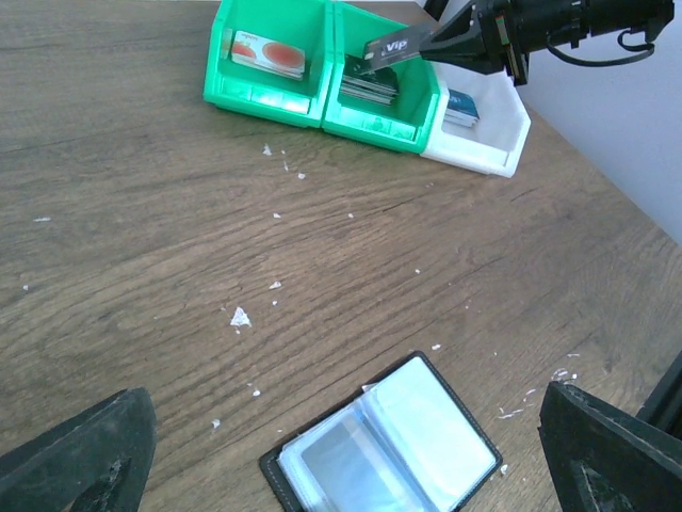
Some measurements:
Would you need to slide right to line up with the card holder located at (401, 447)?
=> yes
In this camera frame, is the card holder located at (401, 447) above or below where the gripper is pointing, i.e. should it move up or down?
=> down
